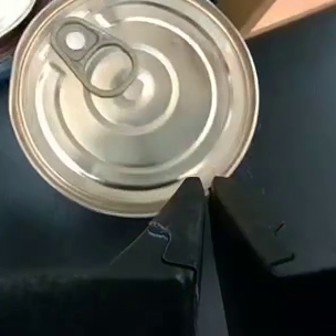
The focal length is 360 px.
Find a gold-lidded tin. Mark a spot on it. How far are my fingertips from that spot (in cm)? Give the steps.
Where the fingertips would meet: at (212, 196), depth ≈ 10.9 cm
Gold-lidded tin: at (134, 94), depth ≈ 12.2 cm
Forward = object depth - fingertip depth = 12.2 - 10.9 = 1.3 cm
Right of the fingertips ≈ -2.5 cm
Down from the fingertips ≈ -3.2 cm
Straight-line distance = sqrt(forward^2 + right^2 + down^2) = sqrt(1.3^2 + (-2.5)^2 + (-3.2)^2) = 4.3 cm
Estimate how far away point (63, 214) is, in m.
0.152
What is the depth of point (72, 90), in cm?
11.9
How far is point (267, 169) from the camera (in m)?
0.169
